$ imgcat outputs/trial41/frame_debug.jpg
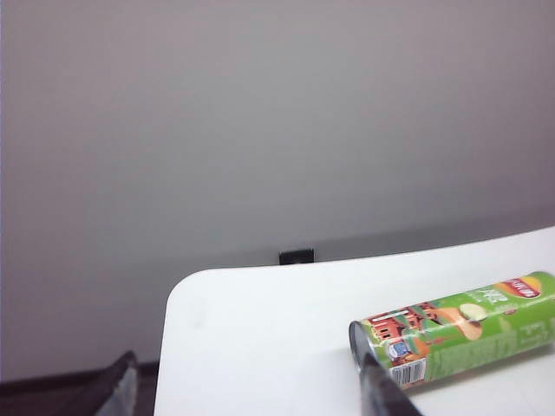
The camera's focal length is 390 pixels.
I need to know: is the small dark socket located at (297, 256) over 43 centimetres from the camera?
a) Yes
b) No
a
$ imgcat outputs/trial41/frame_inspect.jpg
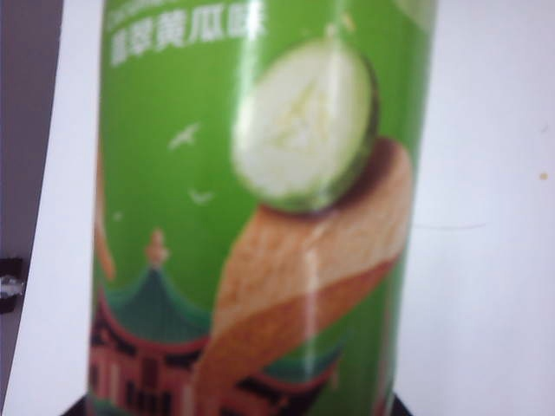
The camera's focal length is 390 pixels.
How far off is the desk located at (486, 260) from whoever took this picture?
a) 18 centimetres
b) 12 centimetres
a
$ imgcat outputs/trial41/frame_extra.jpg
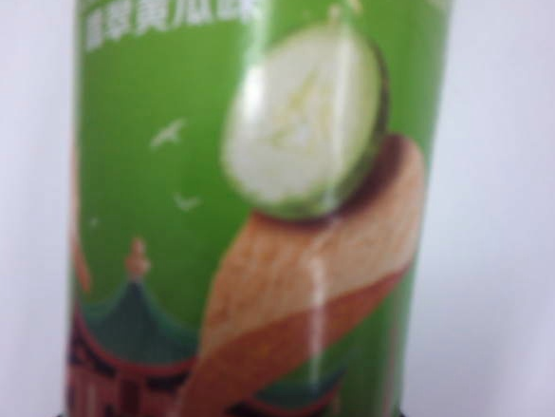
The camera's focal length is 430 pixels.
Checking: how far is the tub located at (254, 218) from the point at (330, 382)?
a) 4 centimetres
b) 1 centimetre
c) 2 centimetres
c
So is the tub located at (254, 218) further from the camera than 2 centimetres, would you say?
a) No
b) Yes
b
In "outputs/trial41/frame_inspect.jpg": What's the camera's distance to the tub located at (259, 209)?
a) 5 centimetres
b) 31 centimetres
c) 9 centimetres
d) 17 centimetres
a
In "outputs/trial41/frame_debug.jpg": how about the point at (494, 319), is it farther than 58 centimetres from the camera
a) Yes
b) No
b
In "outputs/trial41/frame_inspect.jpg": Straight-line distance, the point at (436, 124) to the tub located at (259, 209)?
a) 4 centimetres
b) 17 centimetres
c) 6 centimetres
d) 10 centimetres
b
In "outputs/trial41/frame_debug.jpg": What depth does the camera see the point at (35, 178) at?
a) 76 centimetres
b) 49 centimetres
a
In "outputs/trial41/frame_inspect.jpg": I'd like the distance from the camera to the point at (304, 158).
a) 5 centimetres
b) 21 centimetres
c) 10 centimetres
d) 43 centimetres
a
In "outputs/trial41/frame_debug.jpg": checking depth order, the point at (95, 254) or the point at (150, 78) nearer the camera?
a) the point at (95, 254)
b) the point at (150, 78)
b
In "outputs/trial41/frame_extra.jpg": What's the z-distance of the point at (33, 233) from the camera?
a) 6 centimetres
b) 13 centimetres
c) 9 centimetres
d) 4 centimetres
b
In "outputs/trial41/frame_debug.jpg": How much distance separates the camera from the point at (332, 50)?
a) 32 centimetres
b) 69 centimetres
b
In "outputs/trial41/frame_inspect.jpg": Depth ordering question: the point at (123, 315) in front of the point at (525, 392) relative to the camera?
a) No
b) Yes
b
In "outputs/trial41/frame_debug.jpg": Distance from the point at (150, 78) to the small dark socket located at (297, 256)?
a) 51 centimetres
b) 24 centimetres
a
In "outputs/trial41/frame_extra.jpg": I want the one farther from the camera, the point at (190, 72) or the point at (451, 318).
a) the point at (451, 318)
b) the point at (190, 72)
a
